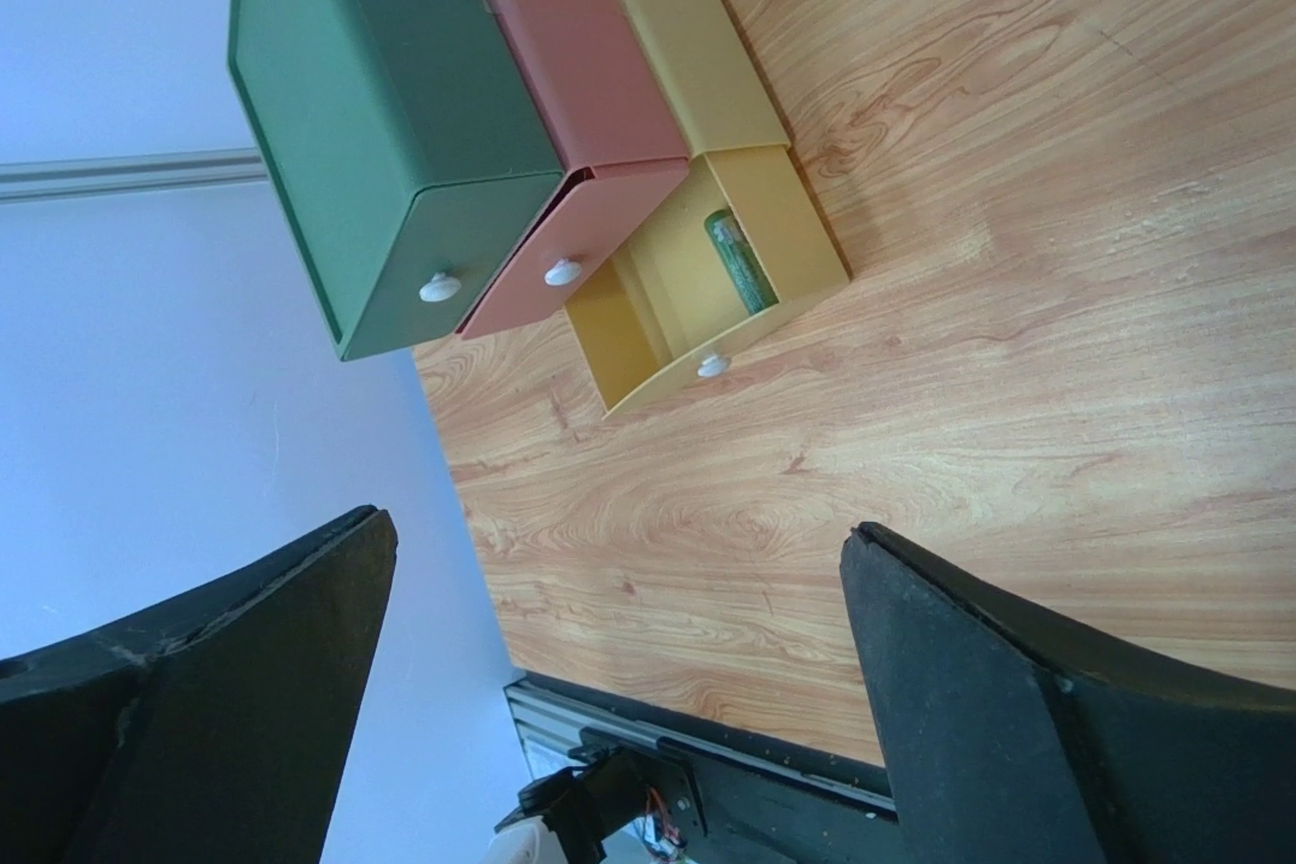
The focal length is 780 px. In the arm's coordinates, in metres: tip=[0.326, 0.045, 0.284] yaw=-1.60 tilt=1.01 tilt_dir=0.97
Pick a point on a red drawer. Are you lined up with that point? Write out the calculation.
Red drawer: at (587, 74)
Where the gripper would land if lowered straight down: (1179, 307)
Error right in the picture ≈ -0.219 m
Error up in the picture ≈ 0.086 m
Picture right, in the arm's axes = (cos(yaw), sin(yaw)) = (cos(-1.60), sin(-1.60)) = (-0.029, -1.000)
Picture up, in the arm's axes = (-sin(yaw), cos(yaw)) = (1.000, -0.029)
Move = error right × picture right + error up × picture up = -0.219 × (-0.029, -1.000) + 0.086 × (1.000, -0.029) = (0.092, 0.217) m
Target = tip + move = (0.326, 0.045) + (0.092, 0.217) = (0.418, 0.262) m
Distance to move = √(0.092² + 0.217²) = 0.236 m
Lined up (within 0.02 m)? 0.236 ≥ 0.02, so no
